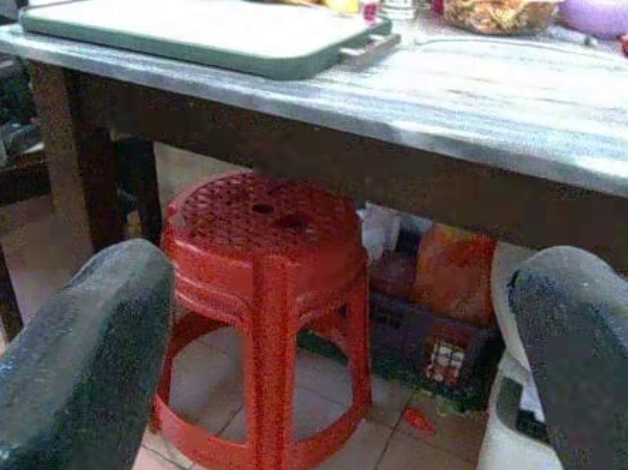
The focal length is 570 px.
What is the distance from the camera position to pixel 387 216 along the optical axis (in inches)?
41.41

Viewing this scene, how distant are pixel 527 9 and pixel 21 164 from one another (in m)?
0.834

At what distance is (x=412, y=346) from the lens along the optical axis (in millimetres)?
1057

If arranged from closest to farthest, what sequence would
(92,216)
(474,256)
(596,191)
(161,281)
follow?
(161,281)
(596,191)
(92,216)
(474,256)

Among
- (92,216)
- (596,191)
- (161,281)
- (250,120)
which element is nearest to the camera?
(161,281)

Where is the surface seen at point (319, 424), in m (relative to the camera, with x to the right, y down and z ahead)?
(0.009, 0.328, 0.989)

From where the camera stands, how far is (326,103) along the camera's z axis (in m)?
0.493

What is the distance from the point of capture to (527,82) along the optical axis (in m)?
0.593

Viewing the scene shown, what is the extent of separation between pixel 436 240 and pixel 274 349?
394mm

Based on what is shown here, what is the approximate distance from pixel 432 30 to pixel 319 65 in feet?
0.972

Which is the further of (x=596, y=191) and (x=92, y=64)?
(x=92, y=64)

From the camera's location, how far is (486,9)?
2.524 feet

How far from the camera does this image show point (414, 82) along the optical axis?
1.862ft

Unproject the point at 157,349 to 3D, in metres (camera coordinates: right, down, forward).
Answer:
(-0.026, 0.019, 0.093)

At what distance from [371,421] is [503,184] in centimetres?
70.2

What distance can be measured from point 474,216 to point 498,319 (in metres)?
0.464

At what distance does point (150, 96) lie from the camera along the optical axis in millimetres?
594

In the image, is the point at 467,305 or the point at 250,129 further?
the point at 467,305

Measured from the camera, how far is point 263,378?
2.472ft

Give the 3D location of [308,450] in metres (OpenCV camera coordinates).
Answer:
(-0.009, 0.328, 0.866)

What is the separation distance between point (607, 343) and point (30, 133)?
1105 millimetres

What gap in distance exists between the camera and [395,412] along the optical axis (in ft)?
3.463
